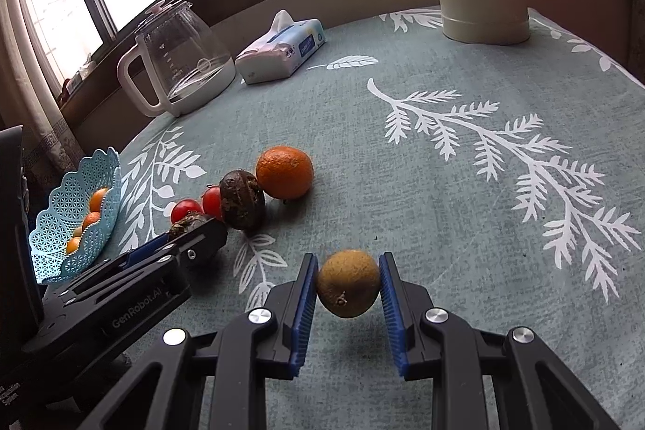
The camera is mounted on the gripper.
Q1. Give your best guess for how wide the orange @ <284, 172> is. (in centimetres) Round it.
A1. approx. 4cm

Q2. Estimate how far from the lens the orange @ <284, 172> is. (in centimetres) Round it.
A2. approx. 18cm

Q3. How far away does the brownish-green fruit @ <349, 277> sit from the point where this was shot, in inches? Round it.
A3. approx. 4in

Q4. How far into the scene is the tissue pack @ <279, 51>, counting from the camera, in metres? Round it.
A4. approx. 0.35m

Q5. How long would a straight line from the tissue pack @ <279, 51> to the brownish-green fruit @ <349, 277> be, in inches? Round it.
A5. approx. 13in

